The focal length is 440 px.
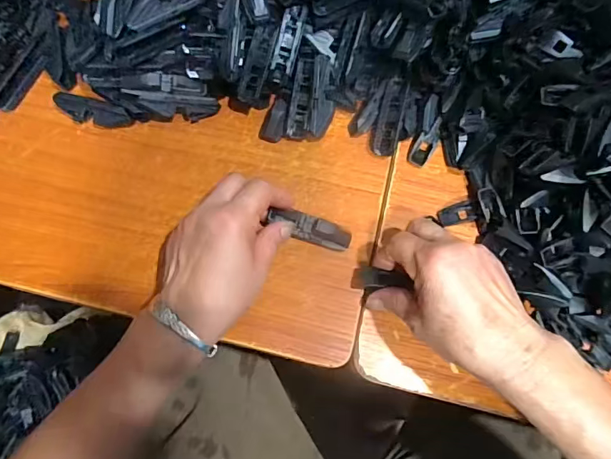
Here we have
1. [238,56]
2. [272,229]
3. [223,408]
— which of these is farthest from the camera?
[223,408]

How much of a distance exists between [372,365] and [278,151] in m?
0.266

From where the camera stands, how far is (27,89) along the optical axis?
1.384 feet

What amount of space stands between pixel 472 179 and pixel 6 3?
18.87 inches

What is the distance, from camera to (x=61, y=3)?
0.446 meters

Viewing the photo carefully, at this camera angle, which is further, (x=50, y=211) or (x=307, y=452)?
(x=307, y=452)

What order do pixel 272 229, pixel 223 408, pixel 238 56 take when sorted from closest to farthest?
1. pixel 272 229
2. pixel 238 56
3. pixel 223 408

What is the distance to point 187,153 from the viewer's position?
0.409 metres

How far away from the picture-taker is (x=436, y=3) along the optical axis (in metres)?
0.367

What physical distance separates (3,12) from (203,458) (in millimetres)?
465

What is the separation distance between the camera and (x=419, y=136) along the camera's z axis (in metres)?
0.414

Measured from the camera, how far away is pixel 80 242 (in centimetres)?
37.8

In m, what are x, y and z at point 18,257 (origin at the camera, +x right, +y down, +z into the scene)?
(-0.242, 0.023, 0.369)

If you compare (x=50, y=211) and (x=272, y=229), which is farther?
(x=50, y=211)

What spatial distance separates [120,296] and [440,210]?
0.287 m

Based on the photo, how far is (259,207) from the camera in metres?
0.321

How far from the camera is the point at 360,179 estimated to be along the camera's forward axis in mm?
409

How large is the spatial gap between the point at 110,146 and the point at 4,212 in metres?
0.108

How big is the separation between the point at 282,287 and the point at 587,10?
0.321 meters

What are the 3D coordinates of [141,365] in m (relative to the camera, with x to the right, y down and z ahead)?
(-0.103, 0.086, 0.276)

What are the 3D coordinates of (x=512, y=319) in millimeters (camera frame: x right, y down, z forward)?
(132, 57, 280)

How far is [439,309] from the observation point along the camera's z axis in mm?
288

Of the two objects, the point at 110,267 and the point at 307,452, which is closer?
the point at 110,267
